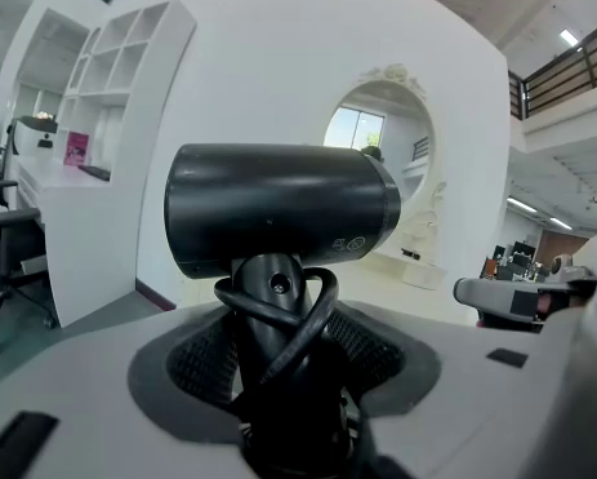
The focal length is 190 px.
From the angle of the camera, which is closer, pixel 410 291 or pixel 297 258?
pixel 297 258

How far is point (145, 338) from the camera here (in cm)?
5.9

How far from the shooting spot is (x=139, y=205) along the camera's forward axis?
956 millimetres

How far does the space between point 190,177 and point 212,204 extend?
0.02 meters

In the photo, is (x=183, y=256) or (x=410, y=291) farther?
(x=410, y=291)

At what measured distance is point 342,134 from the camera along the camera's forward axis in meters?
0.73

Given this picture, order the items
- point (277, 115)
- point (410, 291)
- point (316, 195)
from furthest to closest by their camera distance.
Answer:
point (277, 115), point (410, 291), point (316, 195)

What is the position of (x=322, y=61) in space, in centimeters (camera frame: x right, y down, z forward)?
(13.2, -81.3, 67.4)

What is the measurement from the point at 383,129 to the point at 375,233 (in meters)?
0.82

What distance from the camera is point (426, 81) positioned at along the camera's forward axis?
23.16 inches

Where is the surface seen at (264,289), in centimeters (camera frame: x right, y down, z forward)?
(-1.6, 2.5, 9.4)

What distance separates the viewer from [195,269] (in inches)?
3.86

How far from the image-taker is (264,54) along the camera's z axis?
70.2 centimetres

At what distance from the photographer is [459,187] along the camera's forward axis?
0.68 metres

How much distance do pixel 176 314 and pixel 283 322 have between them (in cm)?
5.1

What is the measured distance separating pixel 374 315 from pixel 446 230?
86.1 cm

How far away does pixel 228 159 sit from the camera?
0.09m

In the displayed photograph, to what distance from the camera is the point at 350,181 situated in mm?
102

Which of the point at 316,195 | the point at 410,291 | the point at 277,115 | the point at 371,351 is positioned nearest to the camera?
the point at 371,351

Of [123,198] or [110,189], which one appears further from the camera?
[123,198]

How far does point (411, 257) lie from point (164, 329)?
768 mm

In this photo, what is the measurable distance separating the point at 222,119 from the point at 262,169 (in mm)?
976

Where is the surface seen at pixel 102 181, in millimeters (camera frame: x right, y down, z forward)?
(-1039, -266, 712)
